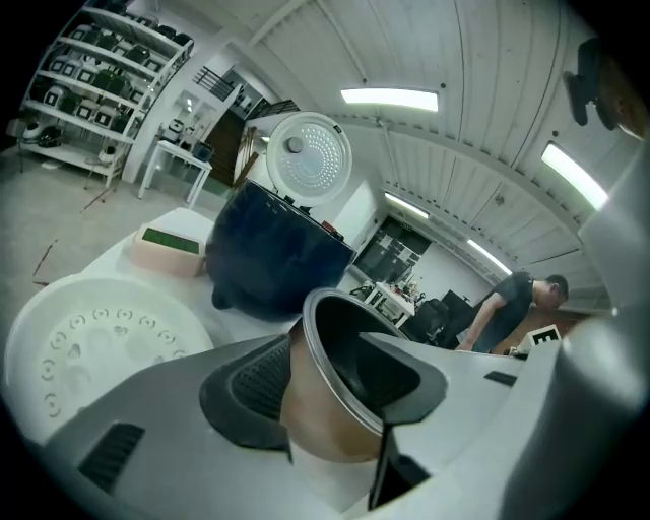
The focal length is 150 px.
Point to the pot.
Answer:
[354, 356]

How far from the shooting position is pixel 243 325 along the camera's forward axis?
23.9 centimetres

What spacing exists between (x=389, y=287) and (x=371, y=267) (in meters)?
2.919

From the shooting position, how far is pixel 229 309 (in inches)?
9.64

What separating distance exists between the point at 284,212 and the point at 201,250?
0.208m

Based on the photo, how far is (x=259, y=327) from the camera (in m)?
0.259

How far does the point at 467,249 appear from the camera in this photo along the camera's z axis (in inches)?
125.56

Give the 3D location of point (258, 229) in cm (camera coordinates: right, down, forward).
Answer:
(-8.9, -4.0, 19.0)

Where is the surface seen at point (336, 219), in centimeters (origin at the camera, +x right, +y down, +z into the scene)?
(24.4, -93.0, 351.7)

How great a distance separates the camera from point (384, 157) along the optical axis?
278.3 cm

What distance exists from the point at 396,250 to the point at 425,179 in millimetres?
2551

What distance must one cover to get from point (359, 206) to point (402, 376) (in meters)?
4.076

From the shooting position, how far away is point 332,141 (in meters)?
0.387

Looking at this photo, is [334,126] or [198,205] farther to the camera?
[198,205]

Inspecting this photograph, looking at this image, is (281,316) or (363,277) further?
(363,277)

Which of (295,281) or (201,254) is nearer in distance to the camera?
(295,281)

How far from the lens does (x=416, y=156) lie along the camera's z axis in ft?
7.048

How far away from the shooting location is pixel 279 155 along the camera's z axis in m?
0.340
